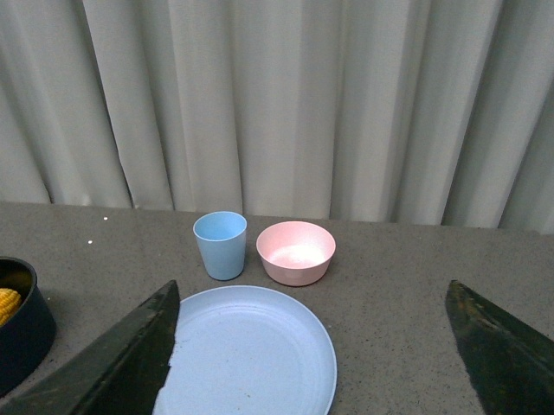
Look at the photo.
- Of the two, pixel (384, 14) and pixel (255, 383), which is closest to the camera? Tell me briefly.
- Looks like pixel (255, 383).
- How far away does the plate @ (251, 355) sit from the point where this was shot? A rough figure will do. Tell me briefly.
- Looks like 0.40 metres.
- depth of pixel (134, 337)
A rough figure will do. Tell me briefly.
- It's about 0.08 metres away.
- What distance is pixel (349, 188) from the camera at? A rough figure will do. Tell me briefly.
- Roughly 0.65 metres from the viewpoint.
